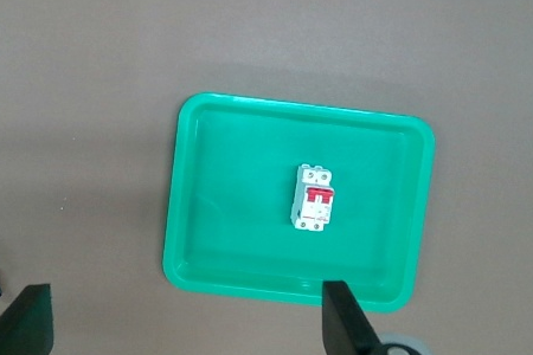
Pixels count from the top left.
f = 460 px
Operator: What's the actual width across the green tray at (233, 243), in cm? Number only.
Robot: 33
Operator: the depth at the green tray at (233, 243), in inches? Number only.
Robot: 25
